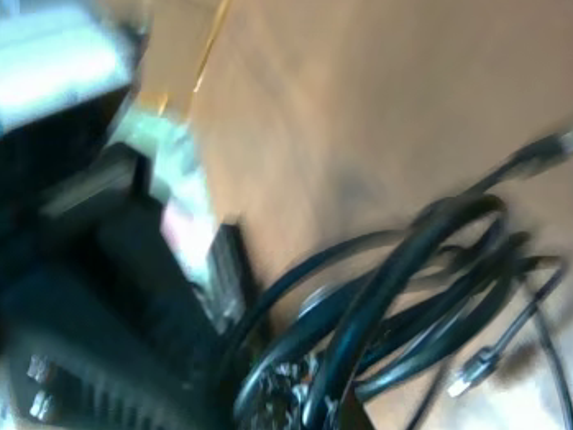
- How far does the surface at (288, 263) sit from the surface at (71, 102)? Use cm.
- My estimate is 43.0cm.
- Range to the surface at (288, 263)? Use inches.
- 20.8in.
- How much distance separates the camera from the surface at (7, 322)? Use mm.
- It's about 134mm away.
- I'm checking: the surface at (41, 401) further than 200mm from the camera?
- No.
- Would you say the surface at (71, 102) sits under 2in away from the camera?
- No.
